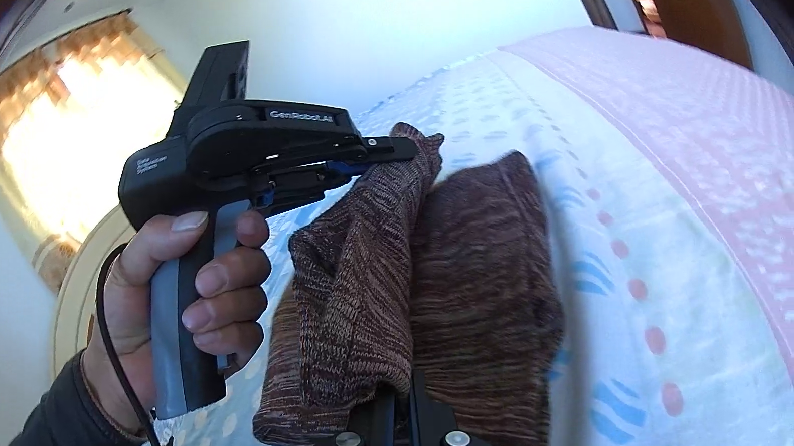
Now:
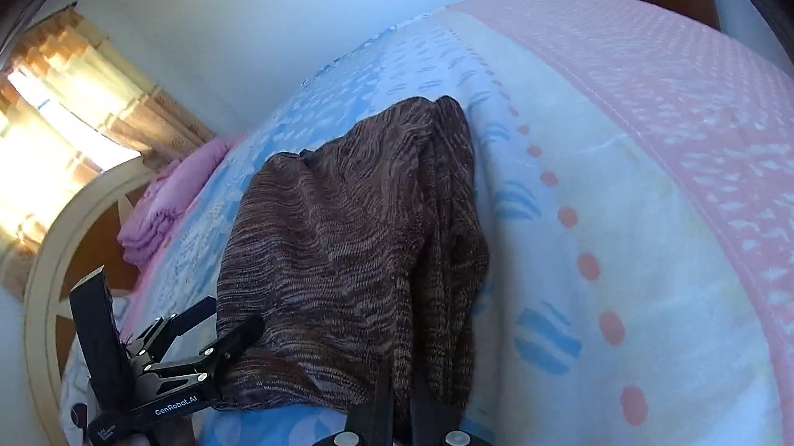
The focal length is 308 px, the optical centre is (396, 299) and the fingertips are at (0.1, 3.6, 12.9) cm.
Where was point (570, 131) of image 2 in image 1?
[637, 198]
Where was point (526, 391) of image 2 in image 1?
out of view
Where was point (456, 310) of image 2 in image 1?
[534, 374]
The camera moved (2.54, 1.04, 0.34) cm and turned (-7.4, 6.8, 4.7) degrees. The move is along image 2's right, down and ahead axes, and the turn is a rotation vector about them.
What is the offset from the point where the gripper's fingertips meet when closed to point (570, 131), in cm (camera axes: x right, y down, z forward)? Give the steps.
In image 1: (637, 198)
Lens distortion: too large to triangulate
Depth by eye ≈ 16.9 cm
Right of the camera ≈ 12.4 cm
Down from the camera ≈ -12.0 cm
From the fingertips = (right, down, depth) - fingertips = (12.4, -12.0, 16.9) - (0.1, 3.6, 12.9) = (12.3, -15.6, 4.0) cm
Between the fingers? no
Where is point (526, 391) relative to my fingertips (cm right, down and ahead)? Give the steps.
In image 1: out of view, so can't triangulate
Depth by eye ≈ 11.2 cm
Right of the camera ≈ 5.2 cm
Down from the camera ≈ 3.7 cm
From the fingertips = (right, down, depth) - fingertips = (5.2, 3.7, 11.2) - (0.1, 3.6, 12.9) = (5.1, 0.1, -1.7) cm
Between the fingers? no
